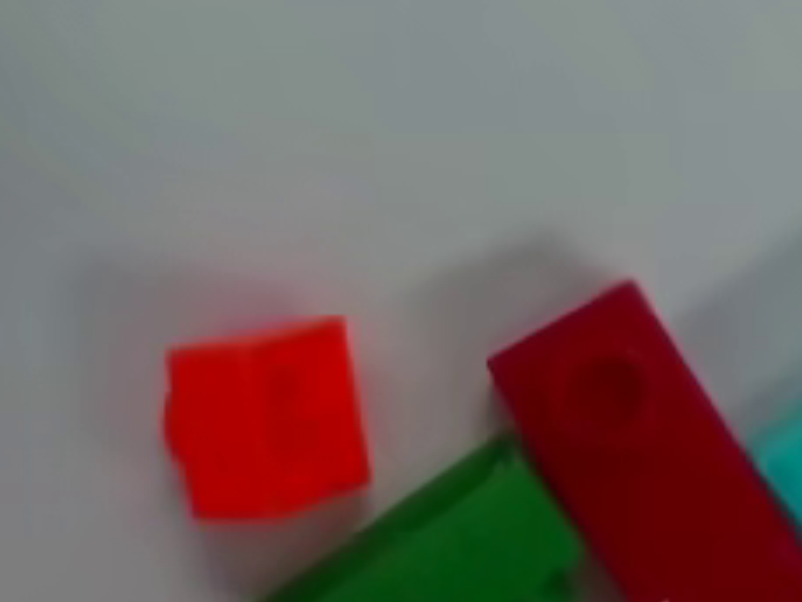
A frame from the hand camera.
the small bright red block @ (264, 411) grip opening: 0.7 inches
